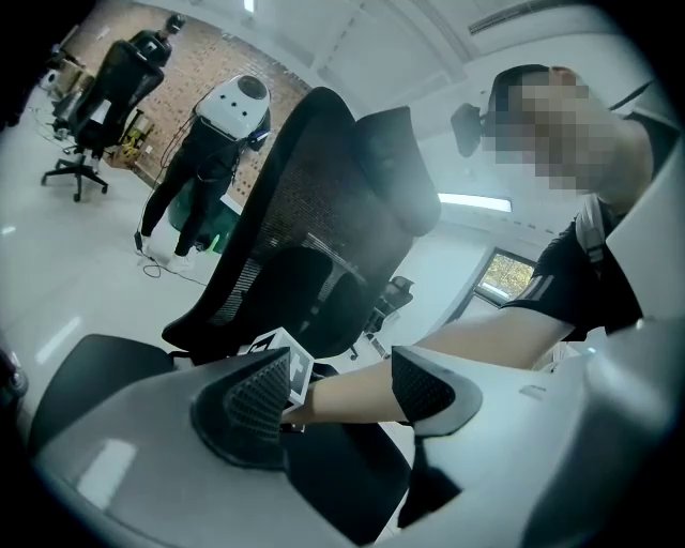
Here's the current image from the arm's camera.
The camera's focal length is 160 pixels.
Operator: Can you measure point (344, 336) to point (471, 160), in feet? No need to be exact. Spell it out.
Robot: Eight feet
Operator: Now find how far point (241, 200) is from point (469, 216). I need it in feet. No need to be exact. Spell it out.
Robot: Twelve feet
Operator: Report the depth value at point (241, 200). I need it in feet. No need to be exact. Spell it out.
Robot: Six feet
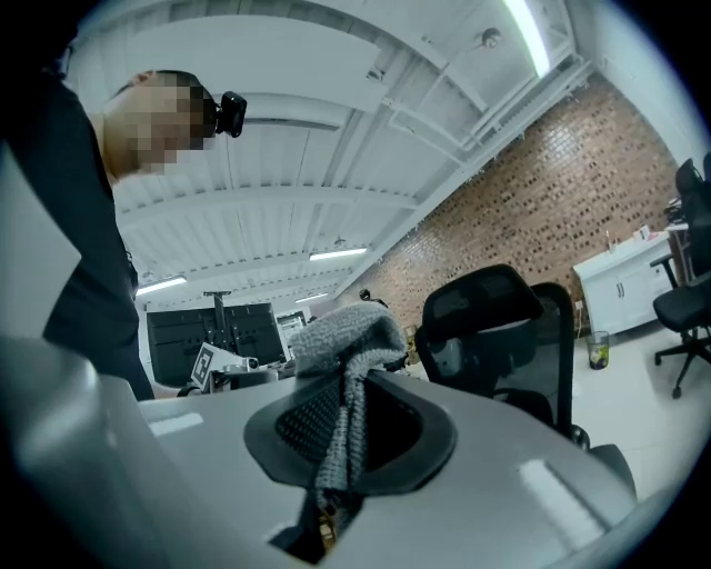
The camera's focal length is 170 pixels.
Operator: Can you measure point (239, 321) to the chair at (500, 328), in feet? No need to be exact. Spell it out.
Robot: Six feet
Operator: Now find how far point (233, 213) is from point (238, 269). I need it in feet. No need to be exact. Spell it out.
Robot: Four feet
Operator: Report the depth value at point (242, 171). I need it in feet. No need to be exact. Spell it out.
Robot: Four feet
